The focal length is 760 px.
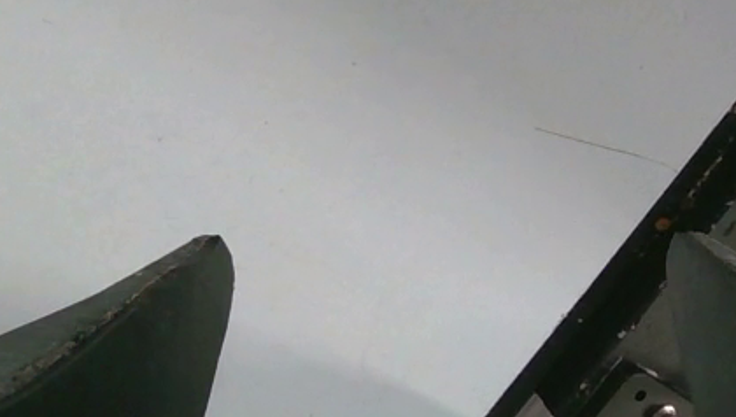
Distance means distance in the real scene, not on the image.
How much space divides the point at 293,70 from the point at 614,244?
0.537 feet

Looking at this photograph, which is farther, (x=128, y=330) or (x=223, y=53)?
(x=223, y=53)

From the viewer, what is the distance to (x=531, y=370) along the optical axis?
1.143 ft

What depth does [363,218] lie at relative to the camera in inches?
11.61

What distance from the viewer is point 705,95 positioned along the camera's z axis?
1.013ft

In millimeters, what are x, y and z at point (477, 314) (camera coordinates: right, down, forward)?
(48, 46, 327)

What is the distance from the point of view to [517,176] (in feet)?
0.99

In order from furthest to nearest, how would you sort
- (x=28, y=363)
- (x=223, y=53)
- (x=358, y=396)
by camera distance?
(x=358, y=396), (x=223, y=53), (x=28, y=363)

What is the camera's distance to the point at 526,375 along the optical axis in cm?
34.9

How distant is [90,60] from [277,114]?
62 millimetres

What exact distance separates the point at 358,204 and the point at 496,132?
0.06 meters

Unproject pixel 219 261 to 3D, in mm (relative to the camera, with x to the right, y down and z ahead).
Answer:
(-27, 10, 148)

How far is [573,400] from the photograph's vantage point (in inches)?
14.14

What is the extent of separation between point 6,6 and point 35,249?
0.270ft

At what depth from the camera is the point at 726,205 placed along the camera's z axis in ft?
1.10

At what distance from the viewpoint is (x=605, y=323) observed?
34.9 centimetres

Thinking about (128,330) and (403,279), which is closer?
(128,330)

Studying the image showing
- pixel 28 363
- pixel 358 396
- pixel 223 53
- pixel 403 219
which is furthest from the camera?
pixel 358 396

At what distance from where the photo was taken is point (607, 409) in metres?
0.36

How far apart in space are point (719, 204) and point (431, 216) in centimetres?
14.2

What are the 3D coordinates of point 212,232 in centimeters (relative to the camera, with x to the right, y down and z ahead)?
(-5.5, 0.8, 28.3)

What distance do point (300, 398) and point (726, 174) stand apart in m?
0.21

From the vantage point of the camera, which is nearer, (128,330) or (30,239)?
(128,330)
